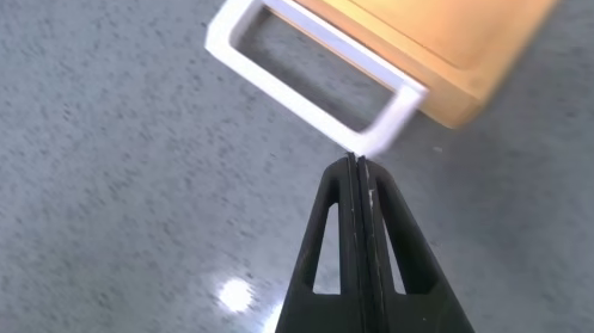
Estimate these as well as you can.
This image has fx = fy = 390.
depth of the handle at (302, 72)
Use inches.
11.9
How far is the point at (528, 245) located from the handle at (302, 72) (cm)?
20.7
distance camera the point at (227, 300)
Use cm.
29.0
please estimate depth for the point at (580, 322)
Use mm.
244
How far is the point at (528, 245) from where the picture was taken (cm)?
25.7
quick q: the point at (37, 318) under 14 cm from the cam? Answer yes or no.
No
